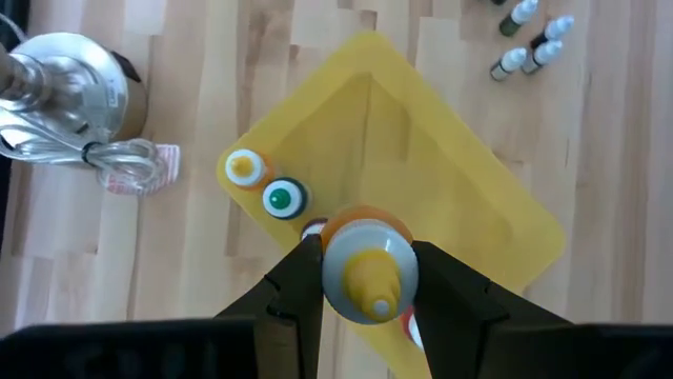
[request] Depth from the camera, the cap at pixel (372, 285) as reference: is the yellow tray at pixel (365, 136) farther or closer?
[reply] Farther.
[request] Is the cap at pixel (372, 285) narrower than a width of 3.1 cm?
[reply] Yep.
[request] Which way in the image, up or down, should the robot move the cap at pixel (372, 285) to put it at the yellow tray at pixel (365, 136)?
[reply] Up.
